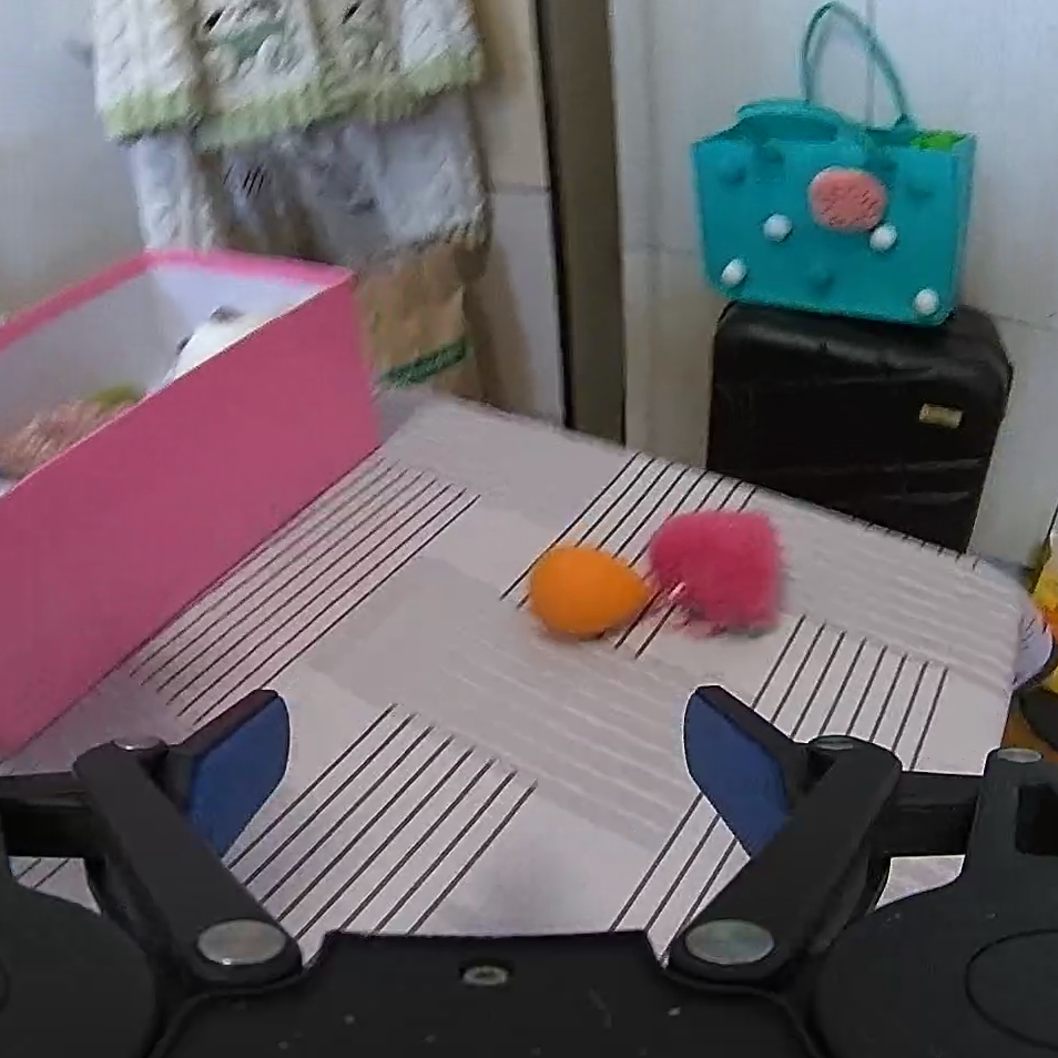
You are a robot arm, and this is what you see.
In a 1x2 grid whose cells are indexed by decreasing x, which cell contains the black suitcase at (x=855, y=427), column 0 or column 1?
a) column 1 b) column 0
b) column 0
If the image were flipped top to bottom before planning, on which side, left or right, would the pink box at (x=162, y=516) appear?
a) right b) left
b) left
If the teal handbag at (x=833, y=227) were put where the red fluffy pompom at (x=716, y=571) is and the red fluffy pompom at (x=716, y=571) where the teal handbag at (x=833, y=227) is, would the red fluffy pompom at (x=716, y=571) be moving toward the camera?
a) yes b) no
b) no
